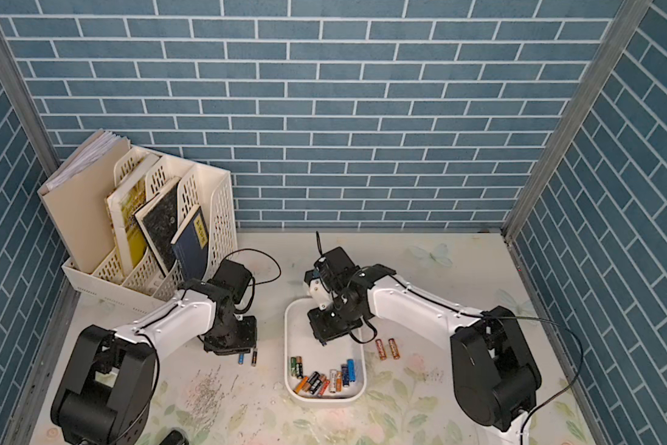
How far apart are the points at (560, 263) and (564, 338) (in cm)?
17.8
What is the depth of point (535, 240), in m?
1.174
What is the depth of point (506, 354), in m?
0.589
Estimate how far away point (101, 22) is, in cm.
85.4
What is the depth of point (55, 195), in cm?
88.8
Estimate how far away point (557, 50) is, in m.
0.900
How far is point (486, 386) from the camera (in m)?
0.541
